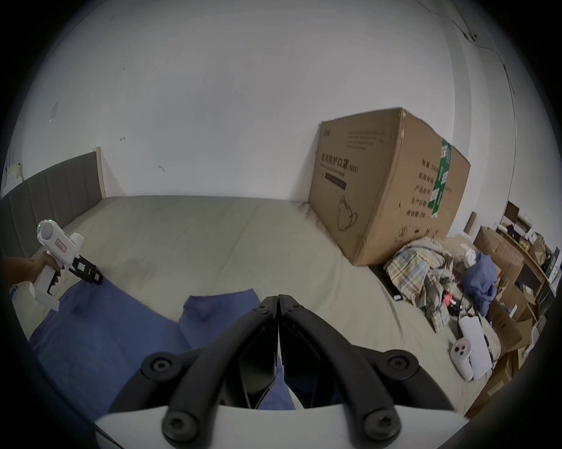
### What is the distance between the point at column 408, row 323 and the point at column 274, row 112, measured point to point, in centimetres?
Around 104.3 centimetres, point to point.

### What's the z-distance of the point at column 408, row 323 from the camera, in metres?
About 0.289 metres from the camera.

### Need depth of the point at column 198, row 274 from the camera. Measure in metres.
About 0.381 metres from the camera.

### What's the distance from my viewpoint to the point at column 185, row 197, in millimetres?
About 856 millimetres.

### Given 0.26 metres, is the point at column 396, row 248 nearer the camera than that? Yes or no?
no

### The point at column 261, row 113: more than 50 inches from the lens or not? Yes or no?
no

